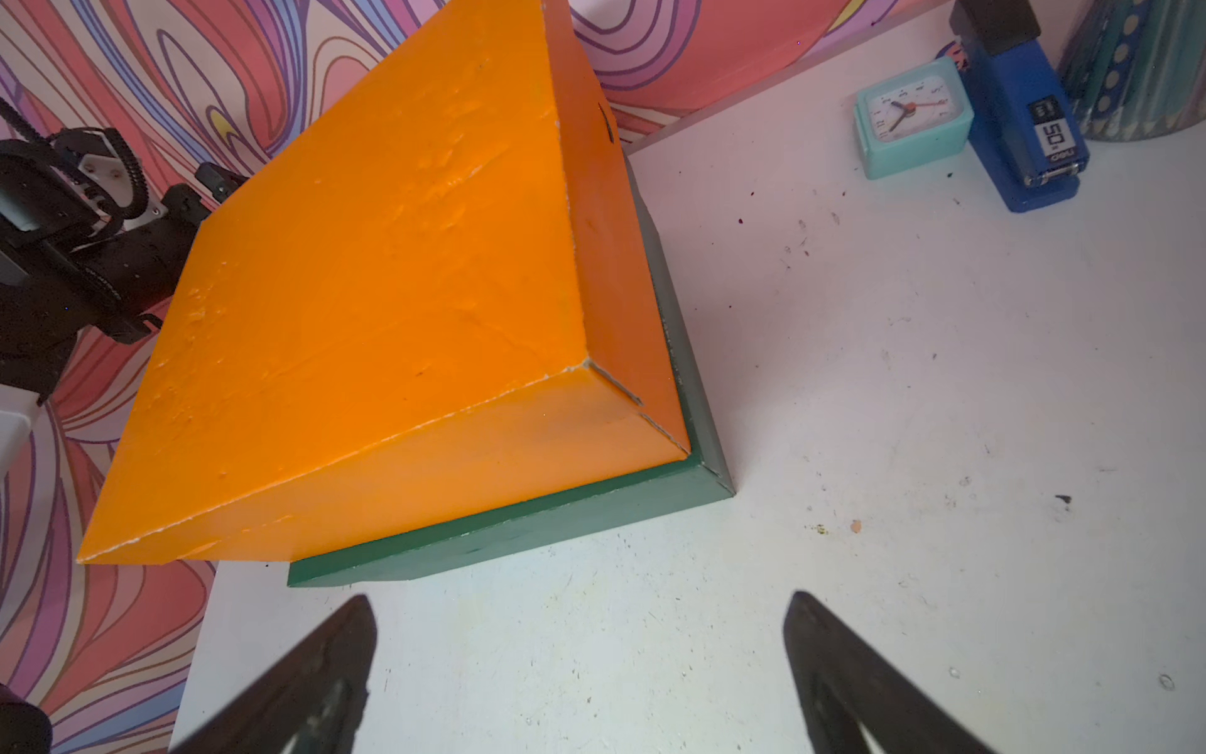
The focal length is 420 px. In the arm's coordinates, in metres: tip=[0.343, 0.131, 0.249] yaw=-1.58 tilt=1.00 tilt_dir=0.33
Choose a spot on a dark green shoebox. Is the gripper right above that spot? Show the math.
Dark green shoebox: at (680, 485)
Where the gripper would land: (747, 606)
Offset right in the image ≈ -0.015 m
Offset up in the image ≈ 0.059 m
Image right, in the arm's axes = (cos(yaw), sin(yaw)) = (cos(-1.58), sin(-1.58)) = (-0.009, -1.000)
Image up, in the arm's axes = (-sin(yaw), cos(yaw)) = (1.000, -0.009)
Move = offset right × image right + offset up × image up = -0.015 × (-0.009, -1.000) + 0.059 × (1.000, -0.009) = (0.059, 0.014) m
Target = tip + move = (0.343, 0.131) + (0.059, 0.014) = (0.402, 0.145) m
Distance to move = √(0.059² + 0.014²) = 0.061 m
Lined up (within 0.02 m)? 0.061 ≥ 0.02, so no
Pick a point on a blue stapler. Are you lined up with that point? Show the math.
Blue stapler: at (1027, 142)
Where the gripper would land: (747, 606)
Offset right in the image ≈ 0.214 m
Offset up in the image ≈ 0.249 m
Image right, in the arm's axes = (cos(yaw), sin(yaw)) = (cos(-1.58), sin(-1.58)) = (-0.009, -1.000)
Image up, in the arm's axes = (-sin(yaw), cos(yaw)) = (1.000, -0.009)
Move = offset right × image right + offset up × image up = 0.214 × (-0.009, -1.000) + 0.249 × (1.000, -0.009) = (0.247, -0.216) m
Target = tip + move = (0.343, 0.131) + (0.247, -0.216) = (0.590, -0.085) m
Distance to move = √(0.247² + (-0.216)²) = 0.328 m
Lined up (within 0.02 m)? 0.328 ≥ 0.02, so no
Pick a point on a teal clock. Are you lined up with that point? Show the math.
Teal clock: at (914, 114)
Where the gripper would land: (747, 606)
Offset right in the image ≈ 0.173 m
Offset up in the image ≈ 0.313 m
Image right, in the arm's axes = (cos(yaw), sin(yaw)) = (cos(-1.58), sin(-1.58)) = (-0.009, -1.000)
Image up, in the arm's axes = (-sin(yaw), cos(yaw)) = (1.000, -0.009)
Move = offset right × image right + offset up × image up = 0.173 × (-0.009, -1.000) + 0.313 × (1.000, -0.009) = (0.311, -0.176) m
Target = tip + move = (0.343, 0.131) + (0.311, -0.176) = (0.654, -0.045) m
Distance to move = √(0.311² + (-0.176)²) = 0.357 m
Lined up (within 0.02 m)? 0.357 ≥ 0.02, so no
